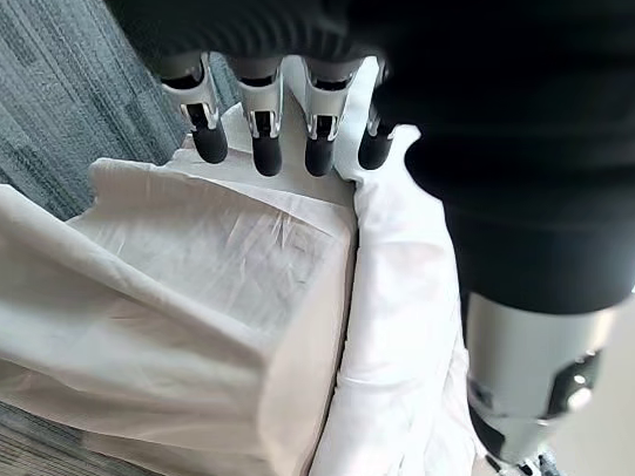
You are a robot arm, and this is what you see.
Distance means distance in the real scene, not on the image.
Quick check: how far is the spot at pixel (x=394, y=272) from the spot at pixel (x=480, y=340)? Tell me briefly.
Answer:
Just about 25.9 cm.
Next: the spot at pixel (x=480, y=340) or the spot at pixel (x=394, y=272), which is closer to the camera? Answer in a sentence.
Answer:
The spot at pixel (x=480, y=340) is closer.
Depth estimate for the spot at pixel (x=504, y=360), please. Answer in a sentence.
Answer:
It's roughly 8.6 cm from the lens.
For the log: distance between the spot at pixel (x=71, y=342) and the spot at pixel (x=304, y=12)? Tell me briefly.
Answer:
Around 34.6 cm, point to point.
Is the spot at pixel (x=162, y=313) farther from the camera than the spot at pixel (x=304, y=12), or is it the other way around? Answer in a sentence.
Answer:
The spot at pixel (x=162, y=313) sits farther back.
